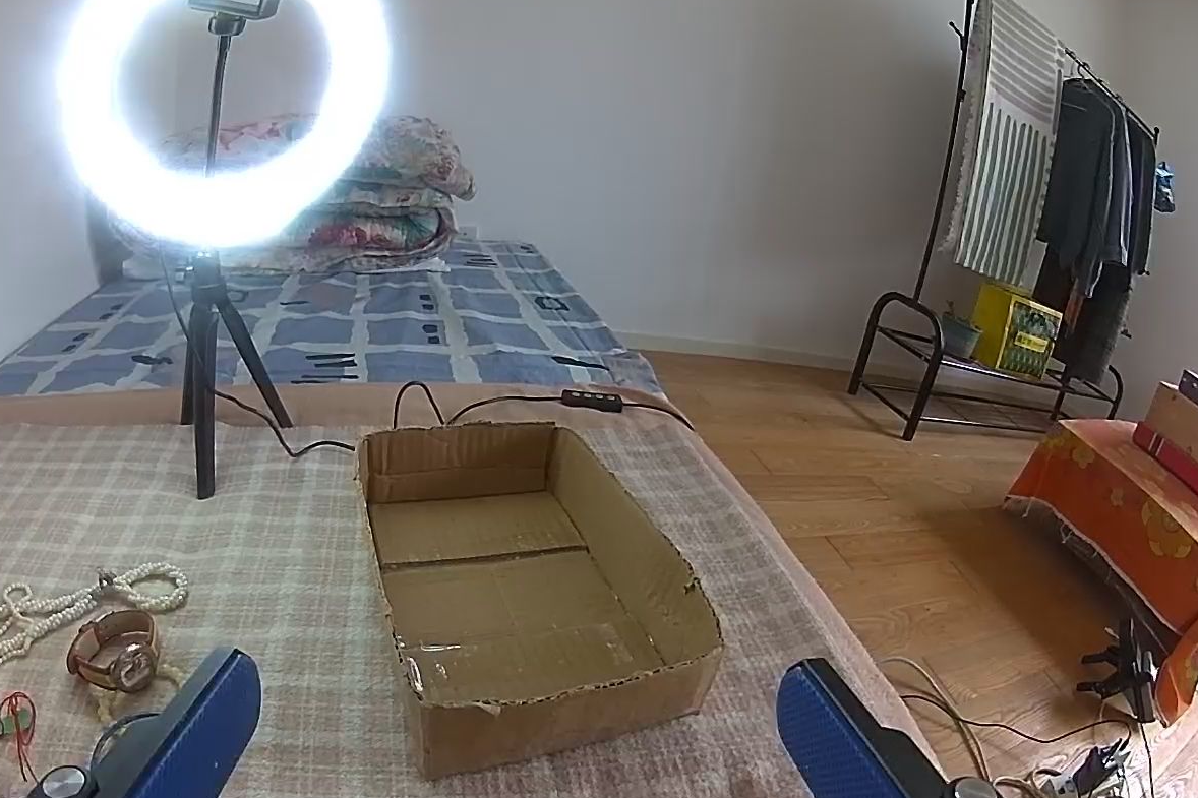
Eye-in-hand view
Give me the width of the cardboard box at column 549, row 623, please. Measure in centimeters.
roughly 18.9 cm
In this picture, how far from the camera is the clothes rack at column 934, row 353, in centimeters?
147.0 cm.
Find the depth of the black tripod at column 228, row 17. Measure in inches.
Maybe 13.1 in.
